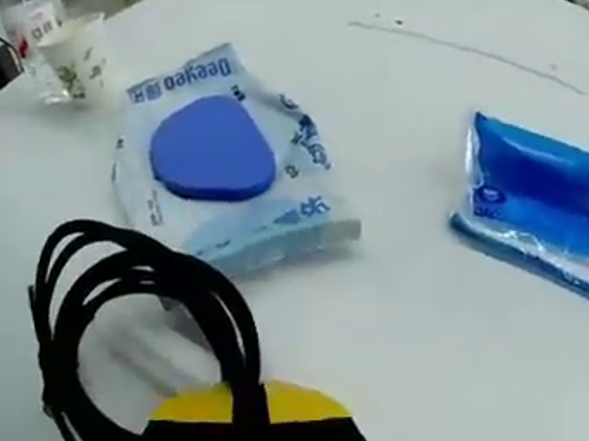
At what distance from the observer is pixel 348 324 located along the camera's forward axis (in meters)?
0.157

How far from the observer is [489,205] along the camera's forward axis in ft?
0.608

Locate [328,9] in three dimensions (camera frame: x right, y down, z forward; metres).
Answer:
(0.052, -0.280, 0.427)

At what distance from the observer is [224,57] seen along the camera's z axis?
0.290 metres

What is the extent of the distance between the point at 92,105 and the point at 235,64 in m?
0.151

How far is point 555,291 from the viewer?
0.156 meters

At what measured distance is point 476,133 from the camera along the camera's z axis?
0.614 ft

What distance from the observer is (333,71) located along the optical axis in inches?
12.09

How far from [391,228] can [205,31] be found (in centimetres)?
35.9

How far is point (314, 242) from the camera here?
171 mm

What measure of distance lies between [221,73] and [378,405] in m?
0.272

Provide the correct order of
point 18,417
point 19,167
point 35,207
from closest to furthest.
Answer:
point 18,417 < point 35,207 < point 19,167

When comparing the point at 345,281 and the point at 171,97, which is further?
the point at 171,97

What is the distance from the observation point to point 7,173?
0.257 metres

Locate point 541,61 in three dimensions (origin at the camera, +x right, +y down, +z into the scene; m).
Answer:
(0.300, -0.187, 0.330)

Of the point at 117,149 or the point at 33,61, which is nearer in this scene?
the point at 117,149

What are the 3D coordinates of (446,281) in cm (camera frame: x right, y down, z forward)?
(7.6, 2.9, 16.8)

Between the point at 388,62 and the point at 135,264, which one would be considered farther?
the point at 388,62

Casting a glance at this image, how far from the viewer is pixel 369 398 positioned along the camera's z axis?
13.5 centimetres

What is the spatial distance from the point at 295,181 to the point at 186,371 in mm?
118

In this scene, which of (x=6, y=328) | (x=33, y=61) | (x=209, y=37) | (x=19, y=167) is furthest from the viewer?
(x=209, y=37)

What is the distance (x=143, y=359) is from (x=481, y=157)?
0.207 metres

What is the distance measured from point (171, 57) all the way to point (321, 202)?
0.285 m
